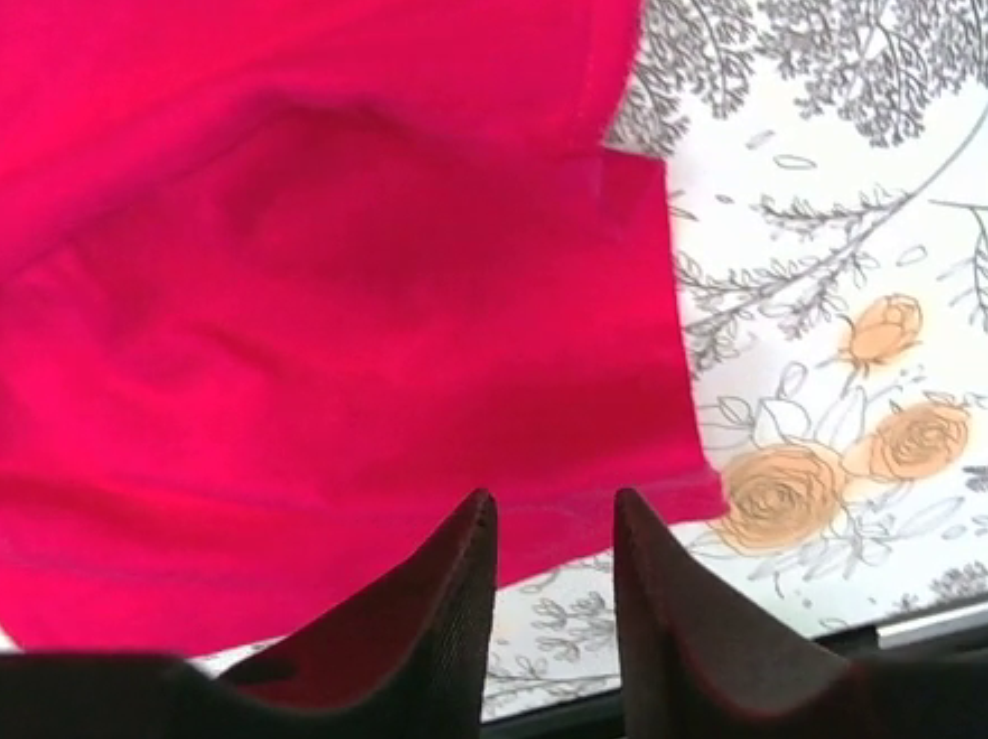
i need the depth for the red cloth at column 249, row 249
In inches, please.

7.3

Relative to the gripper, how far over to the left or right is the red cloth in inches?

left: 2.5

